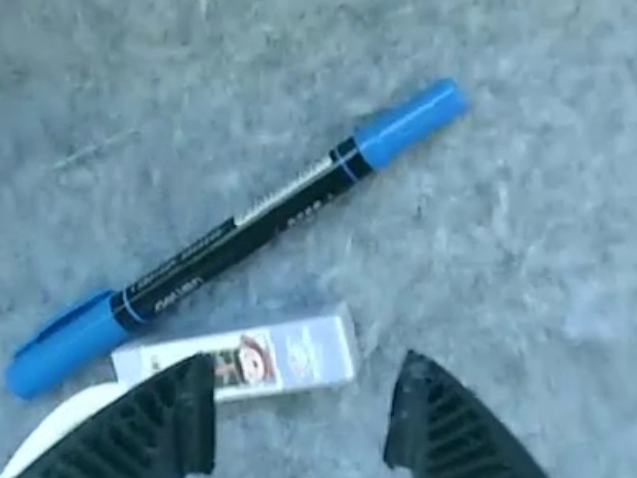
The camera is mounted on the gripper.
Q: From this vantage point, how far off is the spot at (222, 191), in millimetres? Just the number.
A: 187
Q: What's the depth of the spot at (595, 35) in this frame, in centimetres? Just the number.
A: 16.4
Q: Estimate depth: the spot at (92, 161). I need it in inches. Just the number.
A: 7.6
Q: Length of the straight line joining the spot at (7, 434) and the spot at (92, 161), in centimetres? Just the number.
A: 8.8
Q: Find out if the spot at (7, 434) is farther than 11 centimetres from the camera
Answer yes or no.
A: yes
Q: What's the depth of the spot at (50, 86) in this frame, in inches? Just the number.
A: 7.5
